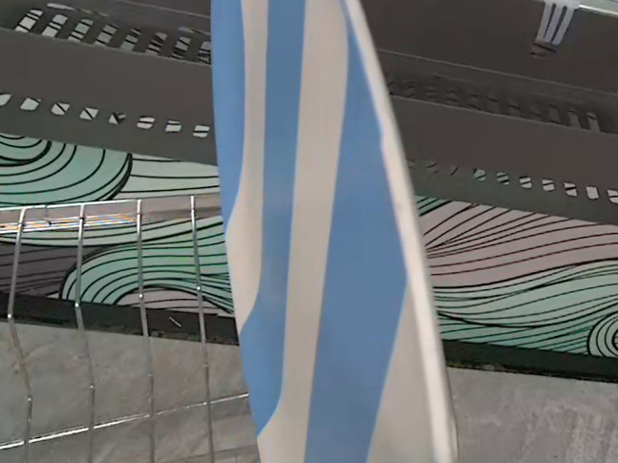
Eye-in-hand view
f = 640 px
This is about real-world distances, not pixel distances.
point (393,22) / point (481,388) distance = 39 centimeters.
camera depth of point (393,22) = 41 centimeters.
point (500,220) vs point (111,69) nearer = Point (111,69).
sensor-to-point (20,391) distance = 63 centimeters.
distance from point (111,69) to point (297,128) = 20 centimeters.
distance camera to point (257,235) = 18 centimeters.
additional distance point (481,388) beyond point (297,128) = 51 centimeters.
